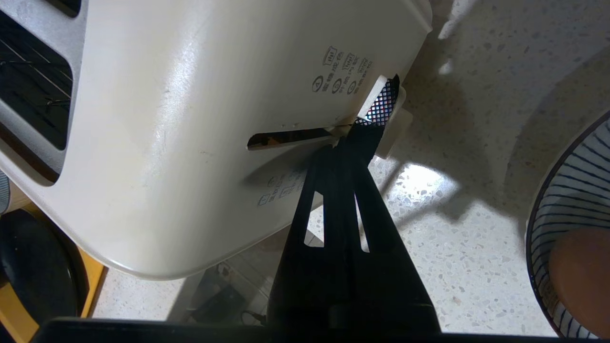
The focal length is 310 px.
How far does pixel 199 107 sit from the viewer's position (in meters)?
0.077

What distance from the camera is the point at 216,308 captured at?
32.4cm

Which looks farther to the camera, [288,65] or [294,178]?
[294,178]

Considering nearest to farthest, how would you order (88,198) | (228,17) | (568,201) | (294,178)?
(228,17), (88,198), (294,178), (568,201)

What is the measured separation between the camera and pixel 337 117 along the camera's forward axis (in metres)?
0.119

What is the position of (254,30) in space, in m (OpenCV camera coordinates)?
(-0.012, -0.033, 0.071)

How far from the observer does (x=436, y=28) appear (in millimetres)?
175

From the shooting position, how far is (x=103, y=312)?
1.336 ft

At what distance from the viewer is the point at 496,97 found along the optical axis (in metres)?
0.172

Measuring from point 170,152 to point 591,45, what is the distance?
0.199 m

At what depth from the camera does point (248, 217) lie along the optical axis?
0.366ft

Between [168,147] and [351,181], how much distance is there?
0.192 feet

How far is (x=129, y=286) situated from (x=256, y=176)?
14.29 inches

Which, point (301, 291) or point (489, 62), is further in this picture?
point (489, 62)

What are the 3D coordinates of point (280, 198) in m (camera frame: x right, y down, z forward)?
(-0.010, 0.011, 0.124)

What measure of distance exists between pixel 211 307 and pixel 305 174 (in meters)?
0.265

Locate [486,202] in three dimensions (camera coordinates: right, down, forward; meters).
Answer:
(0.112, 0.019, 0.188)

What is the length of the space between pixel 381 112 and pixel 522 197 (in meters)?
0.114

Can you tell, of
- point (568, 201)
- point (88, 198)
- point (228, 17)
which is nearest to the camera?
point (228, 17)

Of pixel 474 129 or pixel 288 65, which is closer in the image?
pixel 288 65

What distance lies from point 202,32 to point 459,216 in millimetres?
187

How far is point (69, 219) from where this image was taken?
0.098m

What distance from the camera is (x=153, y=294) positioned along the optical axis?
35.5cm
